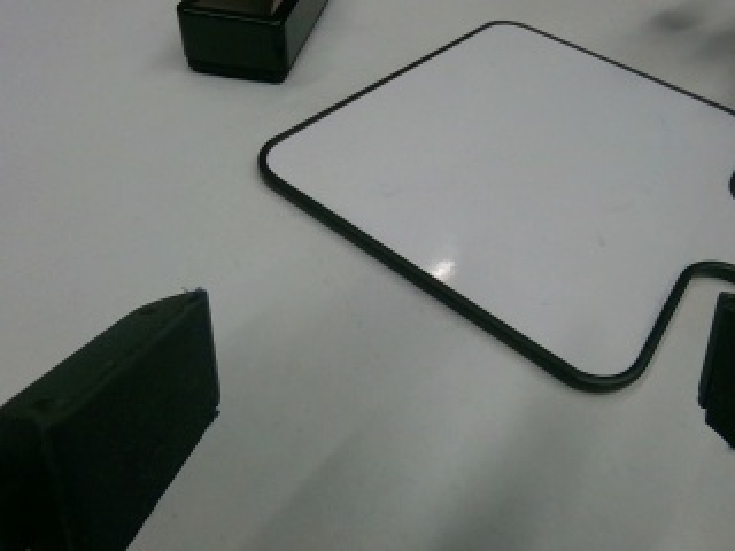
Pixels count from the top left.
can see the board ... YES.
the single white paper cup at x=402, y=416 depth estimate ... Not in this picture.
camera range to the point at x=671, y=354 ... 151mm.
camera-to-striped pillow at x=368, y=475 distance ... Not visible.
